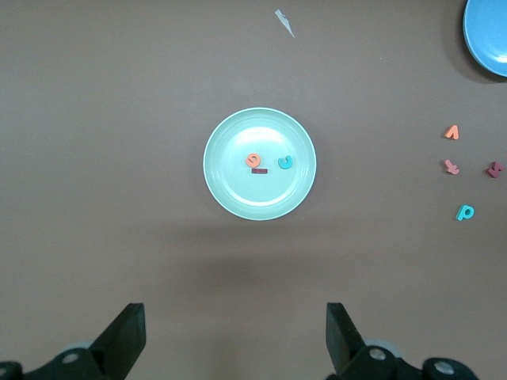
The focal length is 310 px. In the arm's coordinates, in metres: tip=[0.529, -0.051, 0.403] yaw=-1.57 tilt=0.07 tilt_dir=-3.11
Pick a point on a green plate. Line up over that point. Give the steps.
Green plate: at (266, 132)
Spot straight below the gripper: (249, 193)
Gap right in the image ≈ 0.032 m
Gap up in the image ≈ 0.108 m
Image right, in the arm's axes = (cos(yaw), sin(yaw)) = (cos(-1.57), sin(-1.57)) = (0.001, -1.000)
Image up, in the arm's axes = (-sin(yaw), cos(yaw)) = (1.000, 0.001)
Move = gap right · image right + gap up · image up = 0.032 · (0.001, -1.000) + 0.108 · (1.000, 0.001) = (0.108, -0.032) m
Target = tip + move = (0.529, -0.051) + (0.108, -0.032) = (0.637, -0.083) m
Distance to move = √(0.108² + (-0.032)²) = 0.113 m
Lined up to begin with (within 0.02 m)? 0.113 ≥ 0.02, so no
